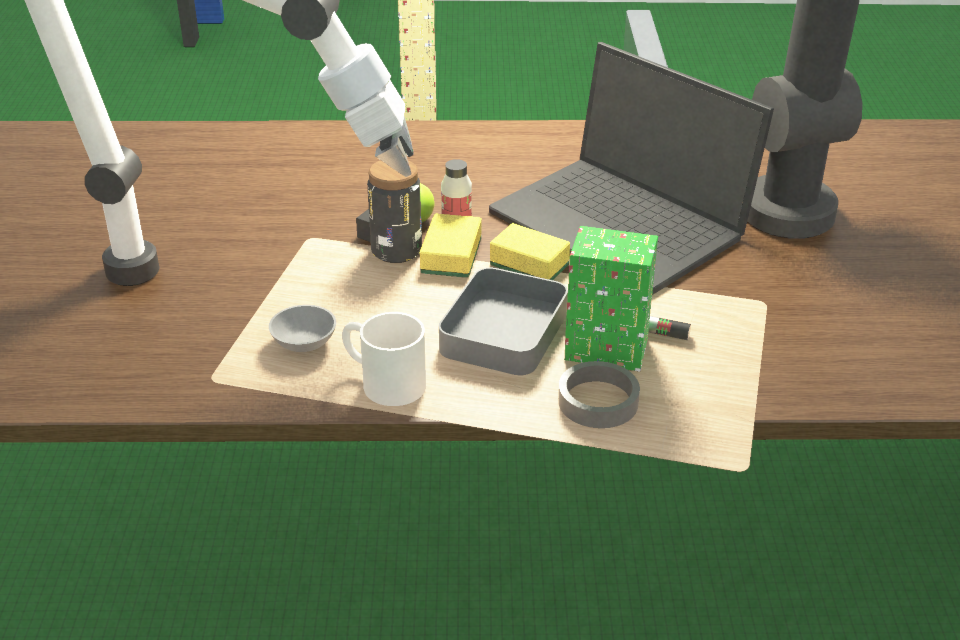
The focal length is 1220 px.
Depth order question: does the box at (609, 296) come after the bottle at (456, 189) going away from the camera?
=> No
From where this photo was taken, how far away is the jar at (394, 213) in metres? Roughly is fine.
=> ~1.6 metres
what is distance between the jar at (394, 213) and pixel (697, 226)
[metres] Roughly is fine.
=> ~0.4 metres
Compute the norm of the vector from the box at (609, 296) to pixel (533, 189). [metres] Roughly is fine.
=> ~0.4 metres
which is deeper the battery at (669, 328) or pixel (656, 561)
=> Pixel (656, 561)
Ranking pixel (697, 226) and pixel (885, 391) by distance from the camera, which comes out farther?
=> Pixel (697, 226)
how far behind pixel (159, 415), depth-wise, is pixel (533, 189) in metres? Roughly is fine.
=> ~0.4 metres
